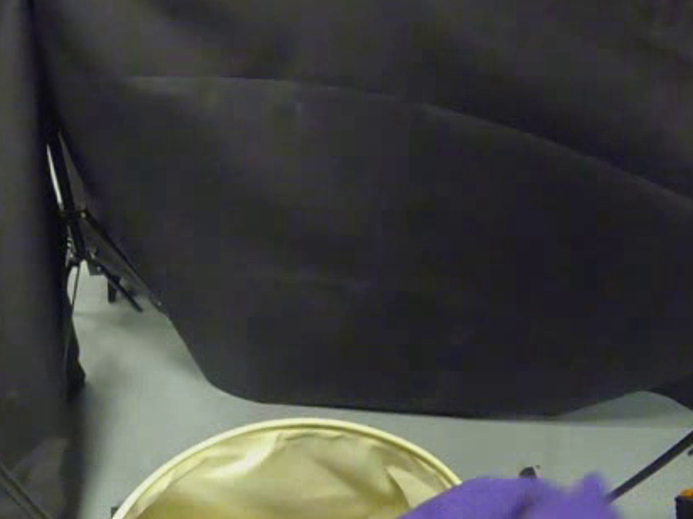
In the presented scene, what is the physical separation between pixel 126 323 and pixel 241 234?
36.6 centimetres

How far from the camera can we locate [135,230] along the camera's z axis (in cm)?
63.3

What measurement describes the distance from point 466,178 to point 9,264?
0.536 metres

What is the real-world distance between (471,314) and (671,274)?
28.9 centimetres

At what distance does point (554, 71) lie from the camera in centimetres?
53.8

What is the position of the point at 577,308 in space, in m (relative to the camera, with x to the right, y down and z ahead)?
(0.305, 0.054, 0.661)

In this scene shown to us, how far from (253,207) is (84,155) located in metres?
0.215

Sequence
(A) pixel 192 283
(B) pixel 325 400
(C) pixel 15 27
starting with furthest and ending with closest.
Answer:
1. (B) pixel 325 400
2. (A) pixel 192 283
3. (C) pixel 15 27

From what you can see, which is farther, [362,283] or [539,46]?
[362,283]

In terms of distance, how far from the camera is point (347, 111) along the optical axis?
567 millimetres

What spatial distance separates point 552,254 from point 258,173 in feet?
1.174

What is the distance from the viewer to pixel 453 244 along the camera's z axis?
62.9cm

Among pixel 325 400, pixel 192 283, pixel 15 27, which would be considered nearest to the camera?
pixel 15 27

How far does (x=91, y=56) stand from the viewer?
1.733ft

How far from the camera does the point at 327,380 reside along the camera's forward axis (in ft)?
2.393

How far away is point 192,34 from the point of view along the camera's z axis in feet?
1.752

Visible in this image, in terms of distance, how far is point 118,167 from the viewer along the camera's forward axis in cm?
58.7

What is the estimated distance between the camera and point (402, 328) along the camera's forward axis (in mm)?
687

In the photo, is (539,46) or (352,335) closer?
(539,46)

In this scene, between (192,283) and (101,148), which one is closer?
(101,148)

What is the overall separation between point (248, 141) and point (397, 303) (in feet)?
0.925

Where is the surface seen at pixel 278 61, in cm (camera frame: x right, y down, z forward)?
(-6.0, -24.9, 55.2)

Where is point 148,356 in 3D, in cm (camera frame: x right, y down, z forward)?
(-31.8, 17.4, 81.0)
